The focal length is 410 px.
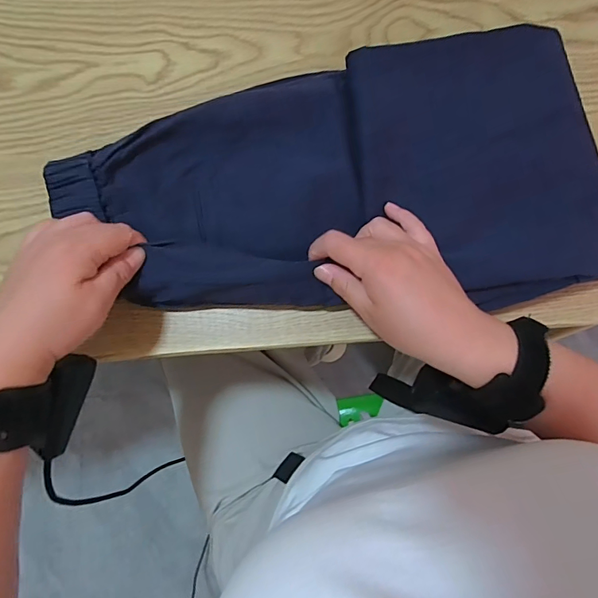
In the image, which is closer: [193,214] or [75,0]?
[193,214]

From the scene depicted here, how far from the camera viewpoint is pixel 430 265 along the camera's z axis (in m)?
0.285

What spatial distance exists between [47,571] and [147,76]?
109.0 cm

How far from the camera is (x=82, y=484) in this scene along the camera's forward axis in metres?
0.996

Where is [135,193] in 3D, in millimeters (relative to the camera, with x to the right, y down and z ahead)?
(-130, -85, 331)

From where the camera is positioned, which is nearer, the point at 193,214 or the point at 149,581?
the point at 193,214

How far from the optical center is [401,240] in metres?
0.303

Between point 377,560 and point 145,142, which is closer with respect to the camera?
point 377,560

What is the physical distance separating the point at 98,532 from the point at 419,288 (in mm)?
1098

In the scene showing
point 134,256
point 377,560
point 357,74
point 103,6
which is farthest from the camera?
point 103,6

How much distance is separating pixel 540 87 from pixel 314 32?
0.681ft

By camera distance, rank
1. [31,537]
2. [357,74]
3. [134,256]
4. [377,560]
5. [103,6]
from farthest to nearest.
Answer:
[31,537]
[103,6]
[357,74]
[134,256]
[377,560]

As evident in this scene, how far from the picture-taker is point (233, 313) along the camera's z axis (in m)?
0.344

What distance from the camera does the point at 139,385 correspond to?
108.1cm

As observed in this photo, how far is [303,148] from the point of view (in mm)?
341

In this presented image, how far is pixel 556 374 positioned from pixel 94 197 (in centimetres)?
35.1

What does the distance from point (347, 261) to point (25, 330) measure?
0.201 meters

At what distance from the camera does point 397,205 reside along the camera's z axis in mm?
334

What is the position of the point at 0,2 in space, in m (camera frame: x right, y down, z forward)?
(-0.290, -0.290, 0.397)

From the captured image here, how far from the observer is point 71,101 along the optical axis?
0.377 meters

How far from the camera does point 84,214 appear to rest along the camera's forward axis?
310mm

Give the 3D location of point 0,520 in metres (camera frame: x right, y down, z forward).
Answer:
(-0.174, 0.129, 0.253)

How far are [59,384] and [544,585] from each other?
0.300 metres
